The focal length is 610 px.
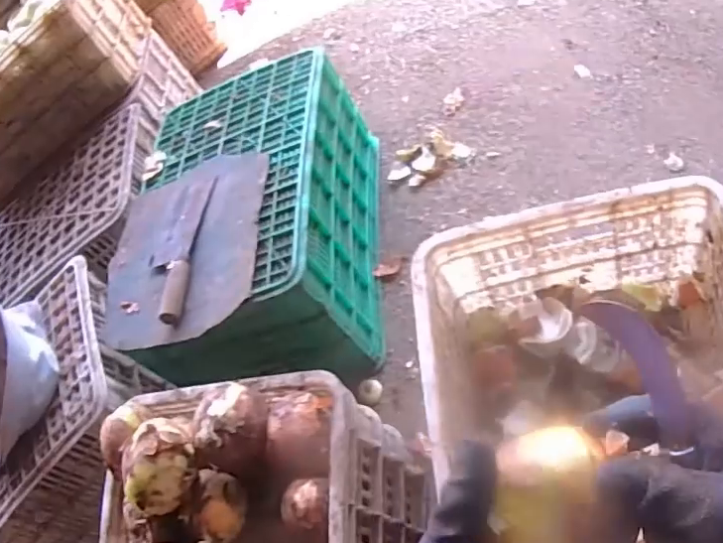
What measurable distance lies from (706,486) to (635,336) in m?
0.081

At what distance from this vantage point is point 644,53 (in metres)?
1.128

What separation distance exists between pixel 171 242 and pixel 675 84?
36.98 inches

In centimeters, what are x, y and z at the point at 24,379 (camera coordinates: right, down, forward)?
(-49.4, 11.3, 77.3)

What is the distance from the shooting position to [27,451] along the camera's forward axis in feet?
2.694

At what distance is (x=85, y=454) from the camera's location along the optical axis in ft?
2.709

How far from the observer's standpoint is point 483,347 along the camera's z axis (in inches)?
29.77

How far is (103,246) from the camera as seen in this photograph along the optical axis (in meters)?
1.037

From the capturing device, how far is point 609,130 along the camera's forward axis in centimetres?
104.4

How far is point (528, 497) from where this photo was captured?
0.267m

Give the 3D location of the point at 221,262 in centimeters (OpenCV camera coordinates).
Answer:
(-19.1, -1.9, 82.5)

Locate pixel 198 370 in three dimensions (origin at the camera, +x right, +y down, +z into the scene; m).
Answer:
(-0.279, 0.150, 0.999)

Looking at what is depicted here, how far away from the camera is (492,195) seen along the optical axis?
1.059m

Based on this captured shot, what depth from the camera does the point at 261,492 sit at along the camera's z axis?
65.4 cm
